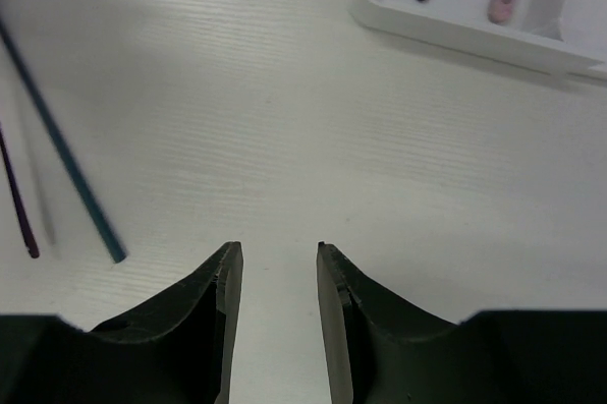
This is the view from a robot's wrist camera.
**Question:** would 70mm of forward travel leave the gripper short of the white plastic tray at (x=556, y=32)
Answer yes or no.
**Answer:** yes

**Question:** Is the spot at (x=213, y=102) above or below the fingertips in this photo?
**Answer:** above

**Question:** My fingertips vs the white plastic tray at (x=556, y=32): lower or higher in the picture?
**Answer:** lower

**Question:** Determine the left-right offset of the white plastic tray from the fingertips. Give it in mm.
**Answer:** right: 152

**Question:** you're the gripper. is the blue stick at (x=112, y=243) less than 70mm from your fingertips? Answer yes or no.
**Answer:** no

